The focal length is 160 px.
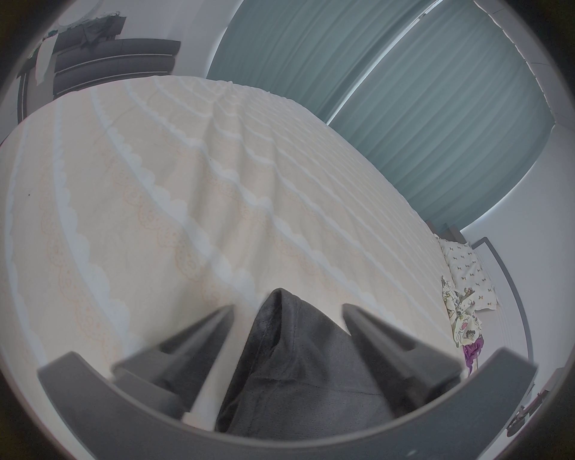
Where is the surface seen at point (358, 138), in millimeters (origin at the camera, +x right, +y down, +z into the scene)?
(637, -804, 1175)

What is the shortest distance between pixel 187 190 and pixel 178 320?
0.101m

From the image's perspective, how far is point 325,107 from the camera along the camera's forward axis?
1118 mm

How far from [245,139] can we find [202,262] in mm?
207

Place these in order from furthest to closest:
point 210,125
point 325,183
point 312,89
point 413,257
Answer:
point 312,89 → point 413,257 → point 325,183 → point 210,125

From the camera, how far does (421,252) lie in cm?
45.6

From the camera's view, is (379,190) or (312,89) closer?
(379,190)

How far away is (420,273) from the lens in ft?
1.101

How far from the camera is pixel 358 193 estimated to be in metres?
0.367

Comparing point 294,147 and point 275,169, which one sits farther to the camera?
point 294,147

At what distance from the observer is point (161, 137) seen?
0.437ft

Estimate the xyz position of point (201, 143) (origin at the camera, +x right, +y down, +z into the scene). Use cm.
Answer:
(-10.3, -10.5, 16.1)

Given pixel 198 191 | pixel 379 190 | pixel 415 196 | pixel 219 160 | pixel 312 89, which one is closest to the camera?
pixel 198 191

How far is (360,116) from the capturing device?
1056mm

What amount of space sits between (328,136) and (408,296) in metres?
0.684

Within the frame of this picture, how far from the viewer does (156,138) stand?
0.128 m

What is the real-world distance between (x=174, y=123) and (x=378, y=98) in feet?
4.903

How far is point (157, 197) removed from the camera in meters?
0.100

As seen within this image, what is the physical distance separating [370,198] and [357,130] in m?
1.135

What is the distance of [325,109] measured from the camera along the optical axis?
3.697 feet

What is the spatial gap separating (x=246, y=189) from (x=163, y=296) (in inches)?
4.86

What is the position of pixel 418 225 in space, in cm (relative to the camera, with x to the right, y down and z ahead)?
(76.9, -2.3, 73.5)

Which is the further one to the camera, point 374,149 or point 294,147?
point 374,149
